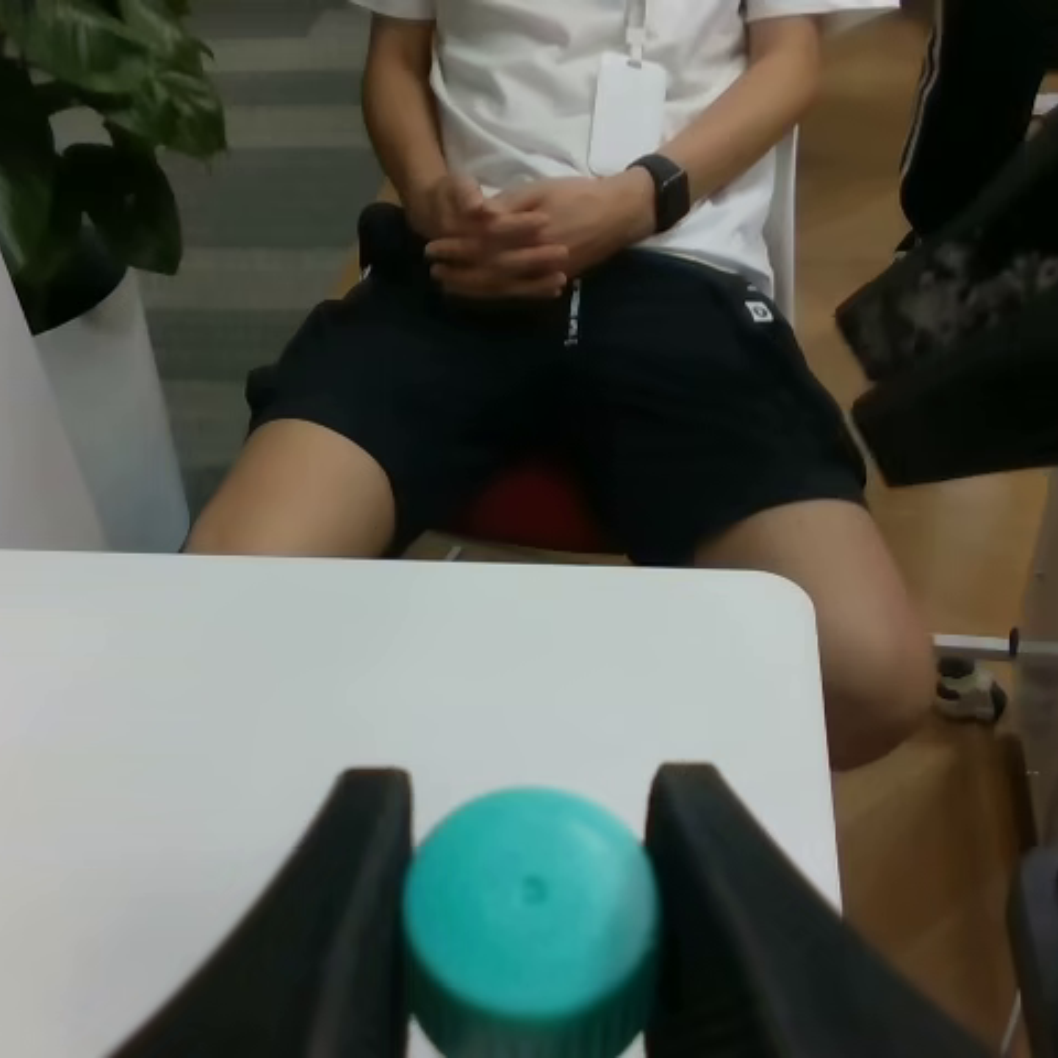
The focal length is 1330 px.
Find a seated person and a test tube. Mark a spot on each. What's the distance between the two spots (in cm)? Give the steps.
Seated person: at (571, 331), depth ≈ 109.4 cm
Test tube: at (527, 918), depth ≈ 10.4 cm
Difference in the image plane ≈ 20.7 cm
Depth difference = 109.4 − 10.4 = 99.0 cm
Total distance = √(difference in the image plane² + depth difference²) = √(20.7² + 99.0²) = 101.1 cm
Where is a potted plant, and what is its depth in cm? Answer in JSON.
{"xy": [67, 155], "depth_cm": 144.5}
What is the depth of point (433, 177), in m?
1.17
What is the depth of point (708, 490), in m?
0.98
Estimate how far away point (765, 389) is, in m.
1.02
